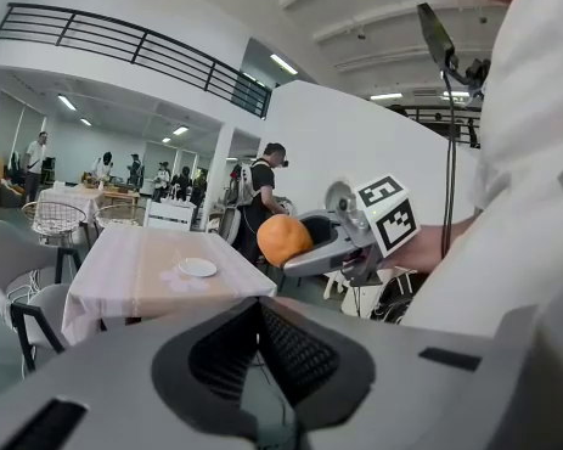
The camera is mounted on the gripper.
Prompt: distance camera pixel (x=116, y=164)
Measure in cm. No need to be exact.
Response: ~481cm

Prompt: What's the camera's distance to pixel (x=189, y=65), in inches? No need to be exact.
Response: ~97in

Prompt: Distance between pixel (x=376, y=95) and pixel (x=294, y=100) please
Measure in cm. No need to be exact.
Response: ~443cm

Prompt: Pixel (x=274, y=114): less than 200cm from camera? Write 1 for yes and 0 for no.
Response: 0

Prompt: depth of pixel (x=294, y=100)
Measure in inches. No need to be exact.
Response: ~133in

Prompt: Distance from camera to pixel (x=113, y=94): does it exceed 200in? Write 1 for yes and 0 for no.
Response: 0

